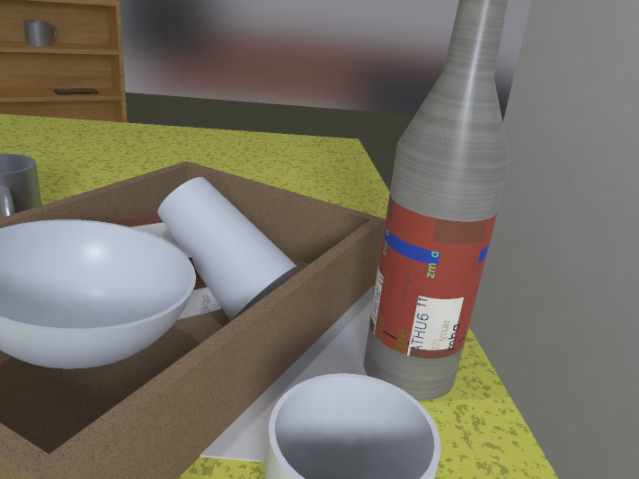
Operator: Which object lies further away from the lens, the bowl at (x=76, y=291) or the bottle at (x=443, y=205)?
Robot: bowl
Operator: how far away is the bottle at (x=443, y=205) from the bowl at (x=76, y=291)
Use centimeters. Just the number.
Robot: 27
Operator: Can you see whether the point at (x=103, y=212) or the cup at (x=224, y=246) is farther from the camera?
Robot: point at (x=103, y=212)
